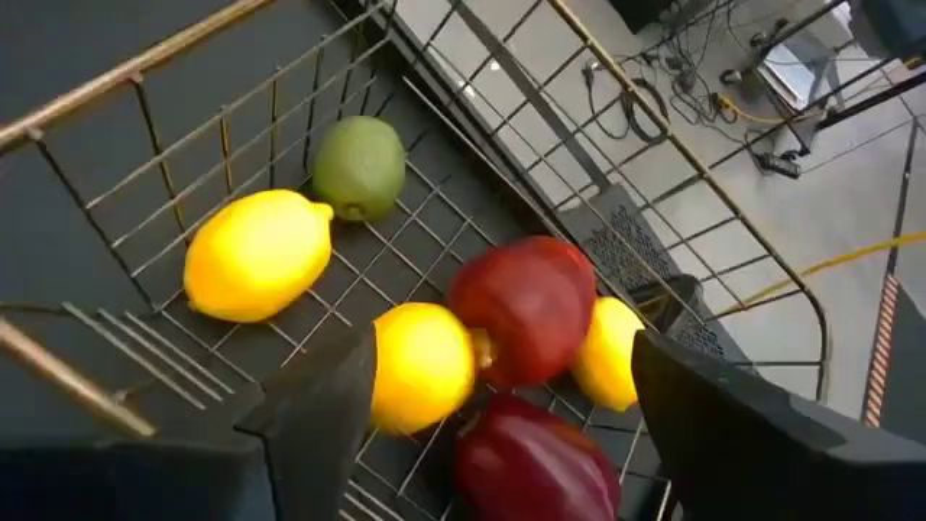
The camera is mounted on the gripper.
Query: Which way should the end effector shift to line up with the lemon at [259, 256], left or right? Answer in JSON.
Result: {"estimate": "left"}
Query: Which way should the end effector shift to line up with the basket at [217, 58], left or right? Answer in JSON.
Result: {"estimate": "left"}
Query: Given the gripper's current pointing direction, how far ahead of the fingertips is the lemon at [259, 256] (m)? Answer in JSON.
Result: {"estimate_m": 0.089}
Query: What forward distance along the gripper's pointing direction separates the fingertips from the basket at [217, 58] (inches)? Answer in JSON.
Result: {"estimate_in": 7.4}
